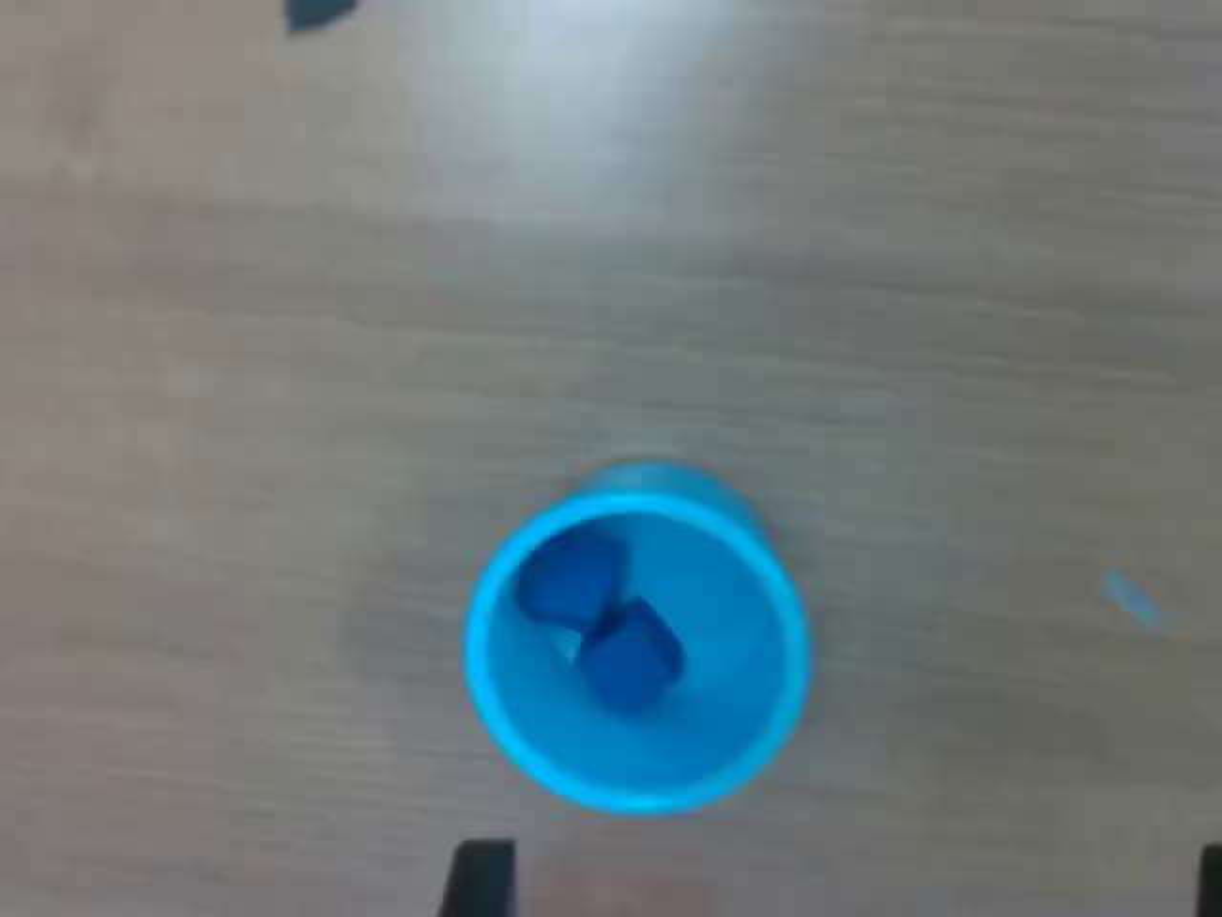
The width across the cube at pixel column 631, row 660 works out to 0.033 metres.
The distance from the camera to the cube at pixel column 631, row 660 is 0.387 metres.
